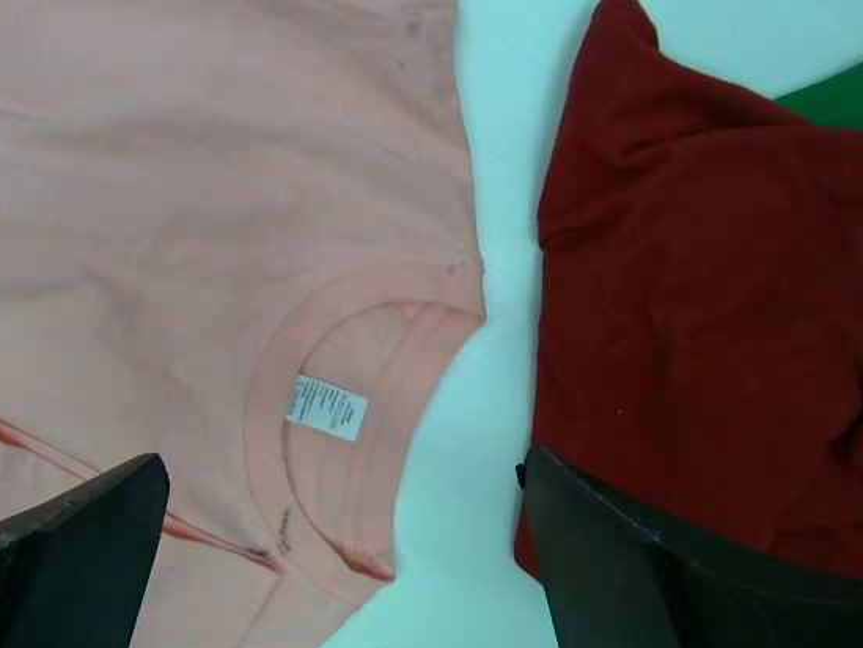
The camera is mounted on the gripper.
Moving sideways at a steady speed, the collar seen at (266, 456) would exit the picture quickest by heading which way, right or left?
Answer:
left
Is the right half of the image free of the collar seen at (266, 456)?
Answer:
yes
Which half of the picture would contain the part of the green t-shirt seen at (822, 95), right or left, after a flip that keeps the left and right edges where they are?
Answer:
right
